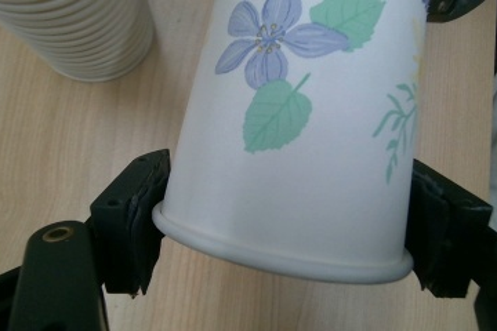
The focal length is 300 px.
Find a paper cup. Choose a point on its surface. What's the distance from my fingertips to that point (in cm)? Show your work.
Where the fingertips would meet: at (268, 171), depth ≈ 11.2 cm
Paper cup: at (285, 202), depth ≈ 5.8 cm
Forward = object depth − fingertip depth = 5.8 − 11.2 = -5.4 cm
Right of the fingertips ≈ -0.1 cm
Down from the fingertips ≈ 0.5 cm
Distance = √(forward² + right² + down²) = √((-5.4)² + (-0.1)² + 0.5²) = 5.4 cm
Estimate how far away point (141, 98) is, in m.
0.185
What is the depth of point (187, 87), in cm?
18.8
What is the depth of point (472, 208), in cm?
6.4
